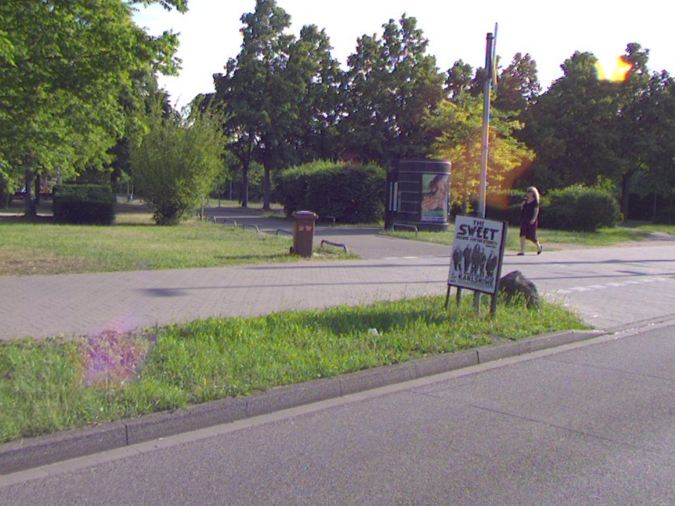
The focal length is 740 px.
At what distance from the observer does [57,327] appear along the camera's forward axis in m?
6.83

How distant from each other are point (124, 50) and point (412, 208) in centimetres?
1828

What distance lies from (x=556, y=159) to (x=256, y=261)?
152ft

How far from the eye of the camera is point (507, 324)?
28.8 feet

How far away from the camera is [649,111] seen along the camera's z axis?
5842cm

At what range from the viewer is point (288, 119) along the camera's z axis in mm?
44499

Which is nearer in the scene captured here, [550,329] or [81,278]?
[550,329]

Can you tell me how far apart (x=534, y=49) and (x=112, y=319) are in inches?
2109

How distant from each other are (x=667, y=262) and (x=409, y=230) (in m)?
8.33

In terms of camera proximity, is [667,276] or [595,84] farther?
[595,84]

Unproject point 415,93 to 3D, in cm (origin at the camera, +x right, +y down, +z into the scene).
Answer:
(506, -1016, 4918)

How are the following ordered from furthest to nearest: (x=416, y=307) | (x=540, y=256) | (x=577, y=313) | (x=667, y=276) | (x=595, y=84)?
(x=595, y=84) > (x=540, y=256) > (x=667, y=276) > (x=577, y=313) > (x=416, y=307)

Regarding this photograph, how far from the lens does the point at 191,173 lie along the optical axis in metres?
27.9

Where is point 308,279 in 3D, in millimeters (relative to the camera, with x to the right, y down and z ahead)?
(-455, 390, 11430)

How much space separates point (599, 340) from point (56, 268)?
24.8 ft

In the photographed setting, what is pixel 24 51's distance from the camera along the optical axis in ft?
37.9

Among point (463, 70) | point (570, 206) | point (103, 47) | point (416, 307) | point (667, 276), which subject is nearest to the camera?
point (416, 307)

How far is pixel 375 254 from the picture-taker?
53.2 ft

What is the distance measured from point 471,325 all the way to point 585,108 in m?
49.2

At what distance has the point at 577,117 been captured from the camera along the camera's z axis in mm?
54649

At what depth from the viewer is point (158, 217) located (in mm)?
28785

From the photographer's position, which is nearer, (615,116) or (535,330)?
(535,330)

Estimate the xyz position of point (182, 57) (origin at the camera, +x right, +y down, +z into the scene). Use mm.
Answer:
(-2930, -3554, 13549)
